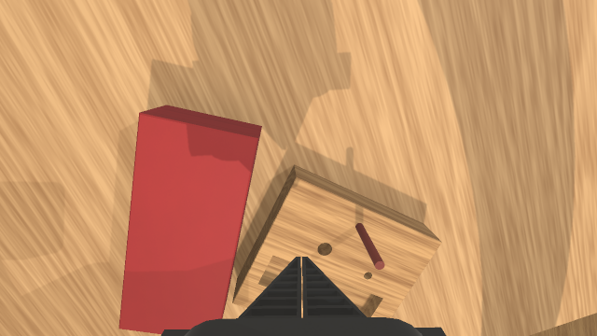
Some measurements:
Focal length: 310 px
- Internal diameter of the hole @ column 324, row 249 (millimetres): 10
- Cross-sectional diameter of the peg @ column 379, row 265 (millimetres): 5
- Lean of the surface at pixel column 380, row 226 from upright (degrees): 90
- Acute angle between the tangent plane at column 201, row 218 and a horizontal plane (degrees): 0
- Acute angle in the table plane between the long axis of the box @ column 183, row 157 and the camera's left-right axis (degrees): 77
